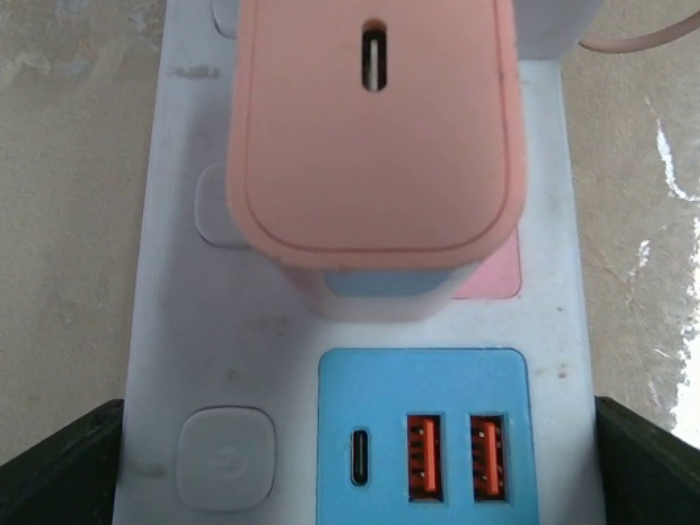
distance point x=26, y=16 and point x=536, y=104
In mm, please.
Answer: 183mm
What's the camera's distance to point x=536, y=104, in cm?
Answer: 9.2cm
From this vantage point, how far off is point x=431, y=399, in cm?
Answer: 8.1cm
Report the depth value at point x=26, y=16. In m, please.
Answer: 0.180m
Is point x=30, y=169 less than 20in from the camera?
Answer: yes
